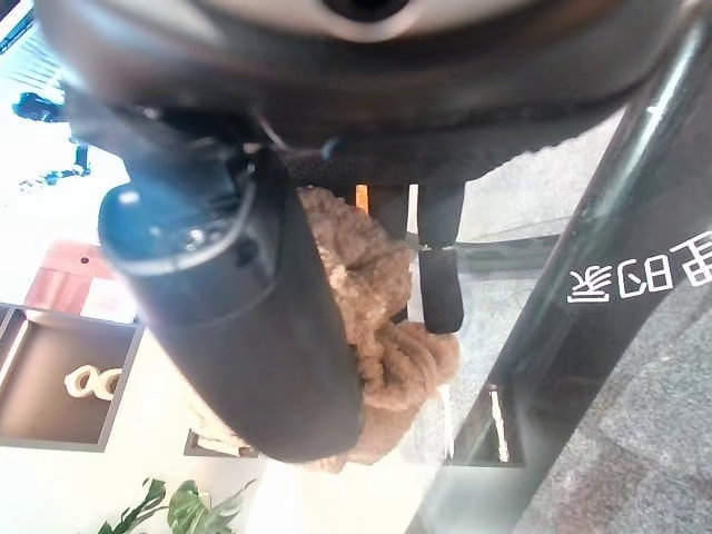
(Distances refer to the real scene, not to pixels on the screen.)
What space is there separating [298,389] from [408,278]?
0.152ft

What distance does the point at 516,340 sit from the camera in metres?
0.249

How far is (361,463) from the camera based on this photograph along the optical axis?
0.093 m

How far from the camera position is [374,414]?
0.092m

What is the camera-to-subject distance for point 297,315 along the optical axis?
0.187 feet

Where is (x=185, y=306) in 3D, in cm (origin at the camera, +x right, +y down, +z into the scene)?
(-2.5, 0.4, 4.9)

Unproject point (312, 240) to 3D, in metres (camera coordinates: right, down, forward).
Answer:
(-0.008, -0.007, 0.062)

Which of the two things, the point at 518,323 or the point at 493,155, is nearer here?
the point at 493,155

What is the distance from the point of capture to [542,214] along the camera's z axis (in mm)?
663

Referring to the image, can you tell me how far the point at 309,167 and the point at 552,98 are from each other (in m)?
0.042

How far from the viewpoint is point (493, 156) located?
6.2 centimetres

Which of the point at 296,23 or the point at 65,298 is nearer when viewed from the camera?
the point at 296,23

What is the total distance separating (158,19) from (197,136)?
1.4 cm

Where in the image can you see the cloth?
(378, 333)

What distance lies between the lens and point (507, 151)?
60mm

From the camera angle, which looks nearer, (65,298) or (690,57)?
(690,57)

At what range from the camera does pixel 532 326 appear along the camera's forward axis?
0.239 m
